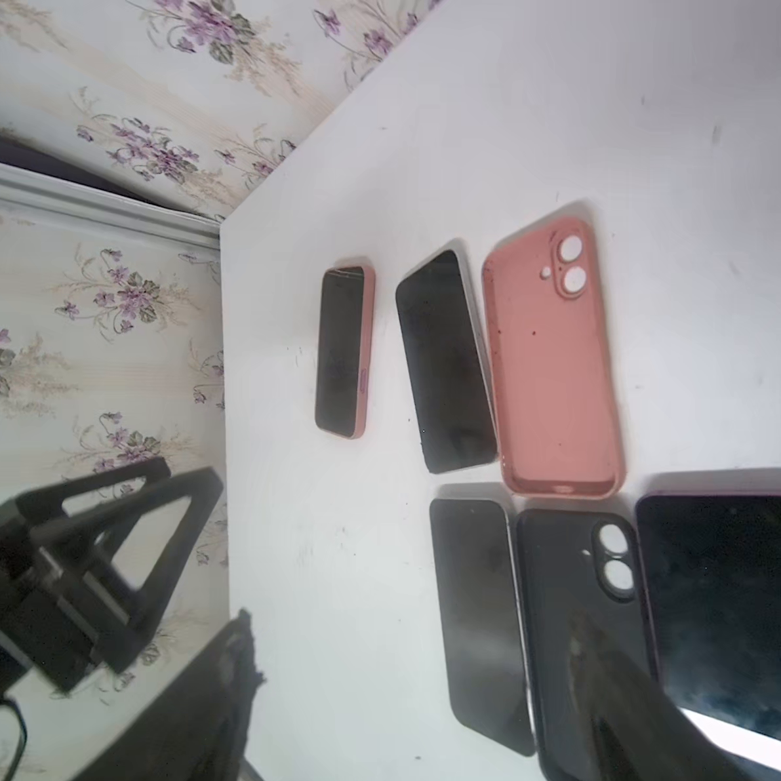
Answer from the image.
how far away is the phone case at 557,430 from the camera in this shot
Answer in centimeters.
26.7 cm
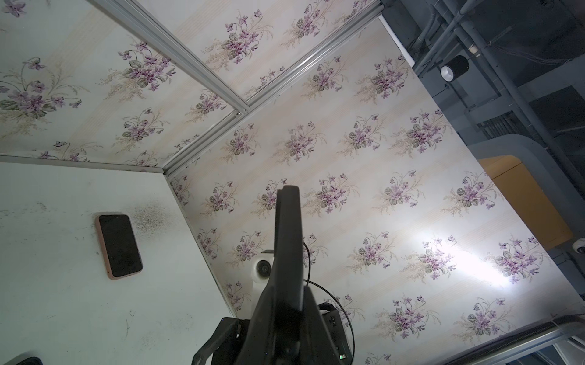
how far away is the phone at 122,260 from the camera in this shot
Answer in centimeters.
48.0 cm
